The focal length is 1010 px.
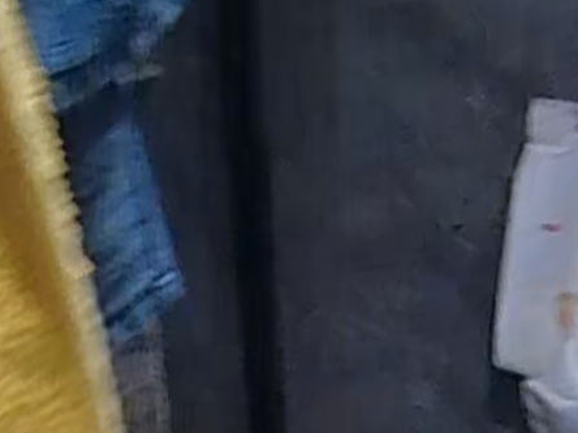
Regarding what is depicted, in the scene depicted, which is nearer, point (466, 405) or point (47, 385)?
point (47, 385)

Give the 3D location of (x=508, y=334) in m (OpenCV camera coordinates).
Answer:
(0.282, 0.153, 1.332)

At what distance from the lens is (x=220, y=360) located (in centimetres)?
174.5

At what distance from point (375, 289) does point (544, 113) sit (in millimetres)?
448

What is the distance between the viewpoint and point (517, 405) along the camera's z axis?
53.45 inches

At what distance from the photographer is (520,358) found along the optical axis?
4.369 ft

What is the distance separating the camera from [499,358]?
1351mm

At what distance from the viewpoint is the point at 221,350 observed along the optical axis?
5.688ft

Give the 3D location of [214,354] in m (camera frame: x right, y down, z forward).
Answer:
(-0.130, 0.238, 1.741)

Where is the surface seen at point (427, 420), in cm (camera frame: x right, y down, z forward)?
(21.3, 31.6, 158.4)

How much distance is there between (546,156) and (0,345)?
46.89 inches

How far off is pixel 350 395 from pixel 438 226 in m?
0.316

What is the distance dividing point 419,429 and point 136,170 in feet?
4.375

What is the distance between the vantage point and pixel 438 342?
155.2 cm

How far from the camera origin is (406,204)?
5.106 ft

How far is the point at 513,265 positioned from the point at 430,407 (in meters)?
0.338

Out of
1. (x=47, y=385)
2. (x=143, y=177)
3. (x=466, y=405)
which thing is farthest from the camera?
(x=466, y=405)

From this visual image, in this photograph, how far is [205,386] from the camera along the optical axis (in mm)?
1754

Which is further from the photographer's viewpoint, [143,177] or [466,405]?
[466,405]

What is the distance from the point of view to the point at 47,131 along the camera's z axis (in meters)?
0.169

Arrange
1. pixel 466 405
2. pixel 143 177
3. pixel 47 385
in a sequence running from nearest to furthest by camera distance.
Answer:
pixel 47 385 → pixel 143 177 → pixel 466 405

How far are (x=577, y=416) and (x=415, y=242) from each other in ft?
1.313
